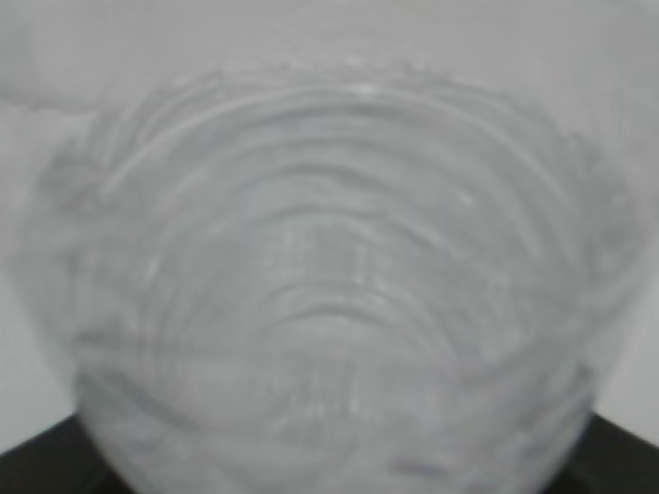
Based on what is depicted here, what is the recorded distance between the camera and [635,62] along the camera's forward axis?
350mm

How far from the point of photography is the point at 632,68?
35.2cm

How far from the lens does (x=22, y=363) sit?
0.906ft

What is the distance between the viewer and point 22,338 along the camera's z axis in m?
0.291

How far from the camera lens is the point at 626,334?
11.46 inches

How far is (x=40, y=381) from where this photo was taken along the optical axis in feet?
0.876

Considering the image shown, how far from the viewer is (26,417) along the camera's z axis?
0.250 m

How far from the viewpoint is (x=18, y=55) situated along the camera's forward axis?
0.439 m

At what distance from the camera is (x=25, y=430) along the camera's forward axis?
0.244m
